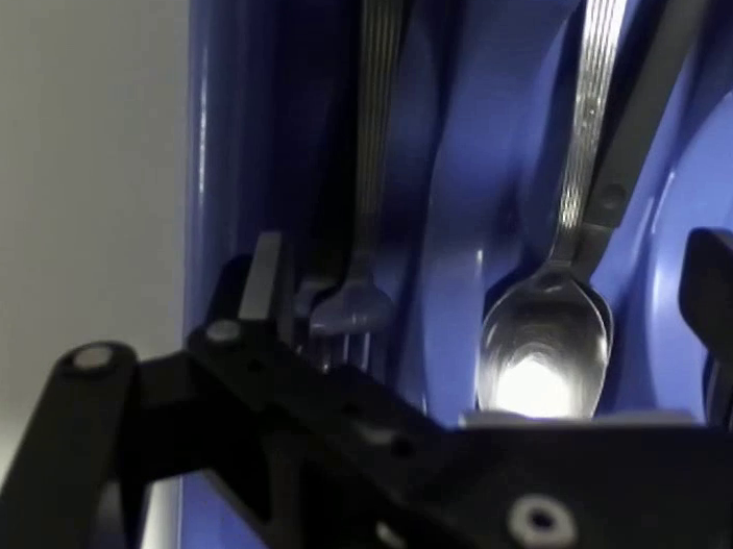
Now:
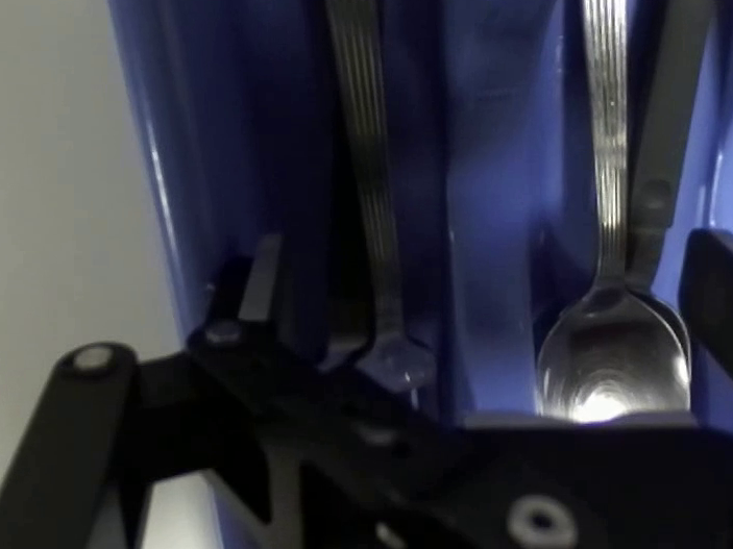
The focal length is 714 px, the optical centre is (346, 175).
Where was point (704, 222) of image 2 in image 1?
[646, 229]
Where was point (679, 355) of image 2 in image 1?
[602, 337]
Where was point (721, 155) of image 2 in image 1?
[672, 174]
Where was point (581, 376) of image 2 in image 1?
[516, 345]
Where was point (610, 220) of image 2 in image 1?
[569, 212]
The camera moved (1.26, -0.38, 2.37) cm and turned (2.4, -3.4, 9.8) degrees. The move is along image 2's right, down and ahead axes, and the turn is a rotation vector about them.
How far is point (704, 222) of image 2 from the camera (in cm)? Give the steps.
Match in image 1: (646, 229)
Lens distortion: small
With the camera's turn undone = (646, 229) rotated by (-2.4, 3.4, -9.8) degrees = (705, 204)
Disparity in y = 204 - 222 = -18 px
Pixels from centre = 204 - 175 = 29 px
Depth = (focal length * move down - pixels from centre * move ahead) / disparity = (714 * (-0.38) - 29 * 2.37) / (-18) = (-271.32 - 68.73) / (-18) = -340.05 / (-18) = 18.9 cm
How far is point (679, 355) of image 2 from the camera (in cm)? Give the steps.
Match in image 1: (602, 337)
Lens distortion: small
With the camera's turn undone = (602, 337) rotated by (-2.4, 3.4, -9.8) degrees = (681, 322)
Disparity in y = 322 - 355 = -33 px
Pixels from centre = 322 - 175 = 147 px
Depth = (focal length * move down - pixels from centre * move ahead) / disparity = (714 * (-0.38) - 147 * 2.37) / (-33) = (-271.32 - 348.39) / (-33) = -619.71 / (-33) = 18.8 cm
